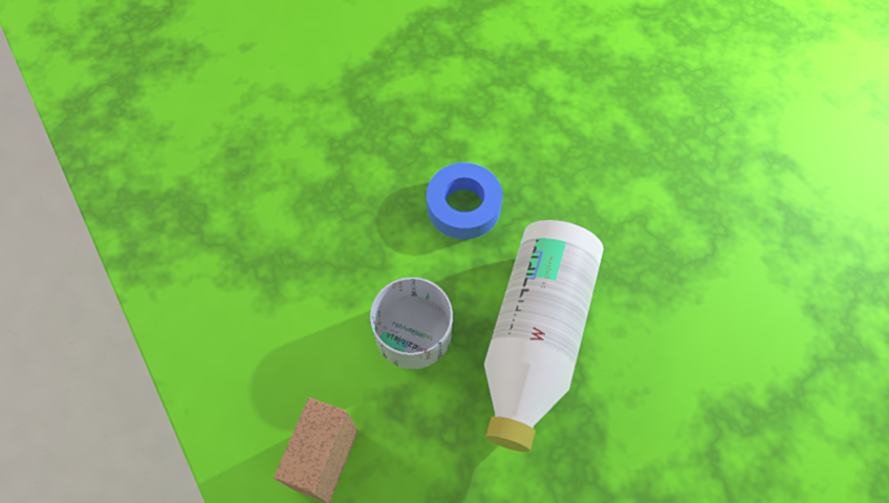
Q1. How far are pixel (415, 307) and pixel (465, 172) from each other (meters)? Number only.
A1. 0.117

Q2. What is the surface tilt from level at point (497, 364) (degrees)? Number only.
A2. 55

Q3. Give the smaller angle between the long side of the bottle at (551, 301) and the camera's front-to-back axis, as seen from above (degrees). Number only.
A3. 17

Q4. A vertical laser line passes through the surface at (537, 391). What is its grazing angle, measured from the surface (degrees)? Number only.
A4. 54

